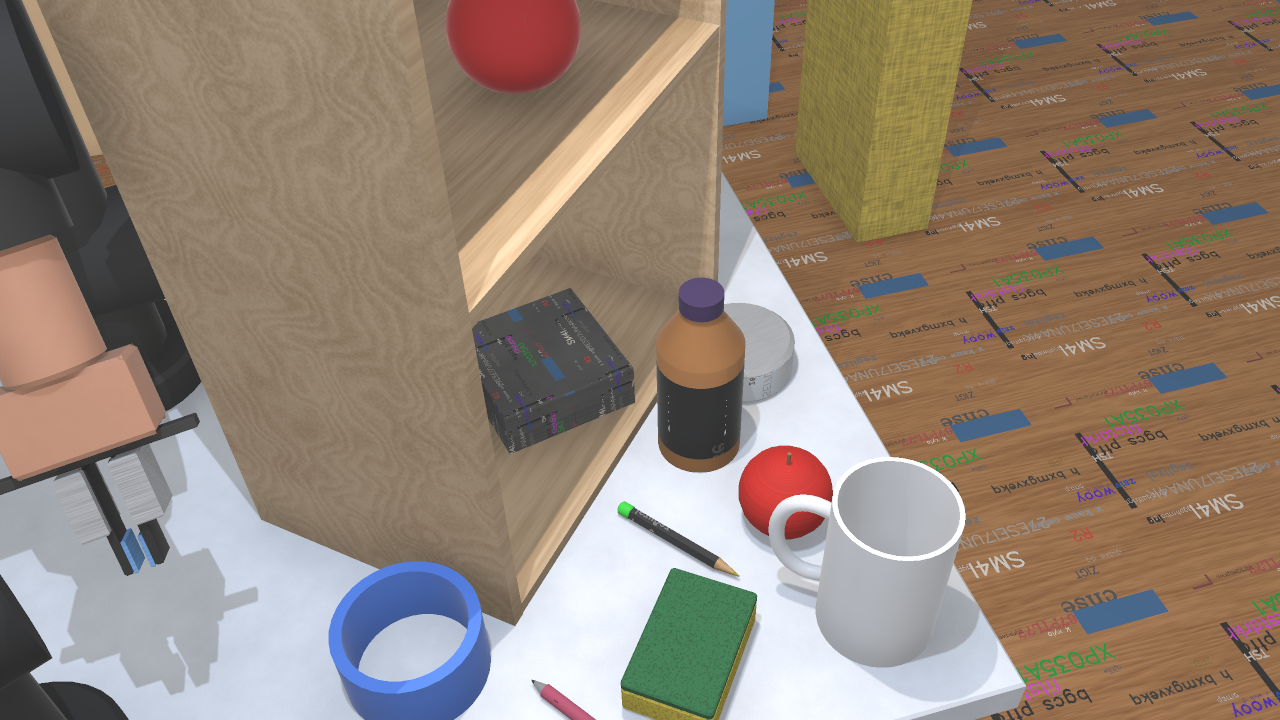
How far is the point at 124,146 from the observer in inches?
21.73

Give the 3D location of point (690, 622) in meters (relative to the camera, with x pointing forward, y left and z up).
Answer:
(0.675, -0.031, -0.162)

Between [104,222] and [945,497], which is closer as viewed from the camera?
[945,497]

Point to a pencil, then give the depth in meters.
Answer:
(674, 538), 0.746 meters

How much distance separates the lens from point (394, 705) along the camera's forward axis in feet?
2.08

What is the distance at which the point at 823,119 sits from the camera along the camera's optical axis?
2.06 meters

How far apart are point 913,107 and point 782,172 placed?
15.60 inches

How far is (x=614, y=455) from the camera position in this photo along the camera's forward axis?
2.623 feet

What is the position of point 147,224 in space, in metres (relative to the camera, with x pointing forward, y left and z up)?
(0.590, 0.265, 0.073)

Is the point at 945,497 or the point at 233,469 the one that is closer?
the point at 945,497

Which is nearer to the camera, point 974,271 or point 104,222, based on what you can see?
point 104,222

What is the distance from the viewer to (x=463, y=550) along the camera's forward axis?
2.211 ft

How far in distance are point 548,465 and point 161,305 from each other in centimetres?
36.0

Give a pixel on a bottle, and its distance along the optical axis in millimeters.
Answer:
(700,380), 732 millimeters

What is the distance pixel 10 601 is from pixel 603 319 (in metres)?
0.49

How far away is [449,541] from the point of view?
67.4cm

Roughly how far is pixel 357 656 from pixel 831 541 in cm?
30.4

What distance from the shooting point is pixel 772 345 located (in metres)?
0.84

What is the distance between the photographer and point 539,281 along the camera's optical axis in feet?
3.09
